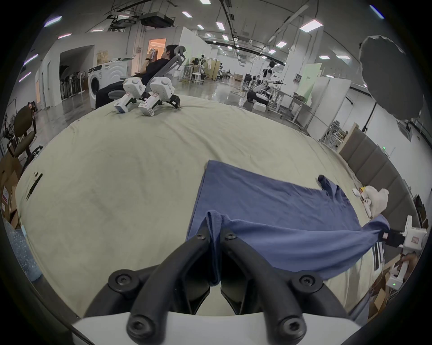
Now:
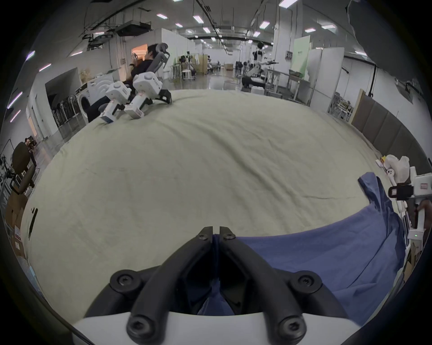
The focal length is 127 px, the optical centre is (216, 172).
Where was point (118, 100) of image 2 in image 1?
[133, 94]
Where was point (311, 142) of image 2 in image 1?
[287, 164]
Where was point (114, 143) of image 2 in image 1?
[126, 134]
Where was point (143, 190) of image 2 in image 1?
[151, 176]
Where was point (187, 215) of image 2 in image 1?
[181, 198]
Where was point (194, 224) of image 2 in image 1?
[184, 204]
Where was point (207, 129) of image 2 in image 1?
[205, 139]
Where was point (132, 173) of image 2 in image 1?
[143, 162]
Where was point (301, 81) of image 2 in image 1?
[303, 105]
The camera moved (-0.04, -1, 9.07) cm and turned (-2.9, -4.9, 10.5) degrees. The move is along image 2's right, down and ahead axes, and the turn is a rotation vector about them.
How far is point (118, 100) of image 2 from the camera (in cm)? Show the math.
Match in image 1: (133, 94)
Lens distortion: too large to triangulate
Estimated depth ≈ 43.9 cm
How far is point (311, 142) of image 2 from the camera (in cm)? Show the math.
Match in image 1: (287, 164)
Lens distortion: too large to triangulate
Estimated depth ≈ 32.8 cm
